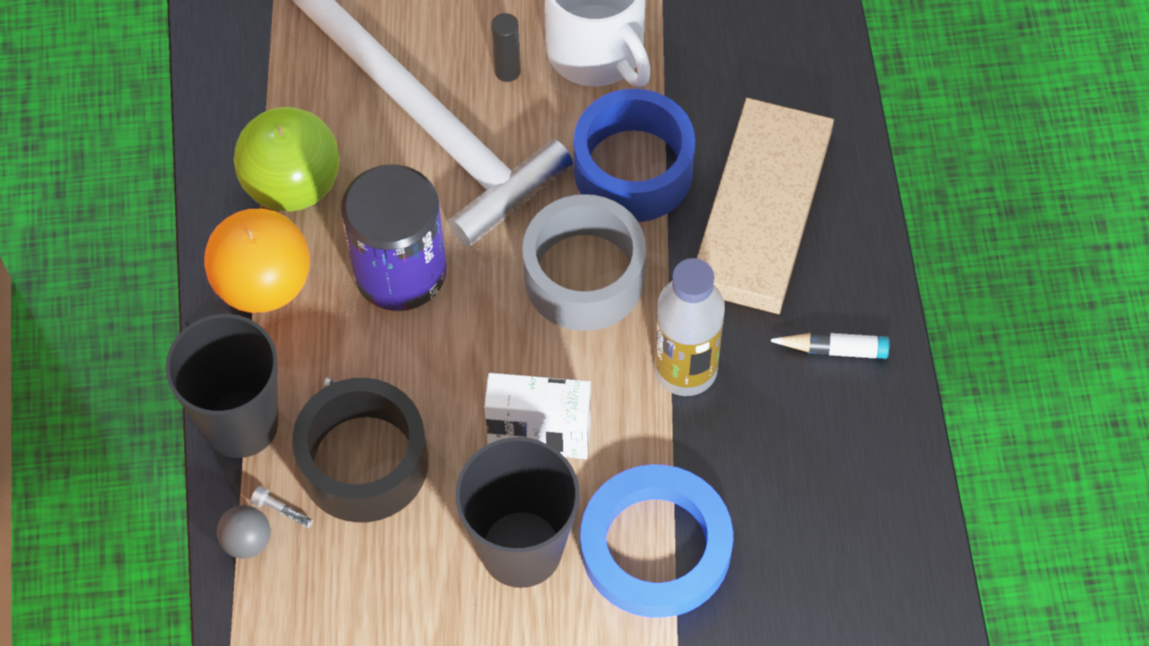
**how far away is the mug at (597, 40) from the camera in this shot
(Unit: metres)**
1.87 m

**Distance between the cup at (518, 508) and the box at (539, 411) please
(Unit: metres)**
0.09 m

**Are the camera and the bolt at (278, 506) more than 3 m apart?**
no

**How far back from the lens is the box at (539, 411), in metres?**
1.71 m

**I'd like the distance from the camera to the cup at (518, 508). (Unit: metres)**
1.75 m

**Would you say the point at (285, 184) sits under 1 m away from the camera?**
no

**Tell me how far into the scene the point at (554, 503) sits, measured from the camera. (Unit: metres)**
1.72 m

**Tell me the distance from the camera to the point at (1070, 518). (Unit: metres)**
2.42 m

